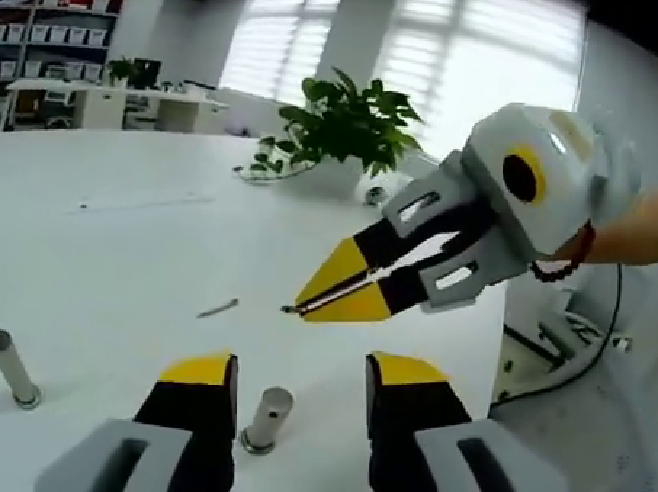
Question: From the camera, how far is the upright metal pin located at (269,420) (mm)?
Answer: 166 mm

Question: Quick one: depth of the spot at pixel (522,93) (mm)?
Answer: 1761 mm

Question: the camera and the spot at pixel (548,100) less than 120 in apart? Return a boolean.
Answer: true

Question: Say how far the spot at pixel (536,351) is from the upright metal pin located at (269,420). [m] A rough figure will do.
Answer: 2.55 m

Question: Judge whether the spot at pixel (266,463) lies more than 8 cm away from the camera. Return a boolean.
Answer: true

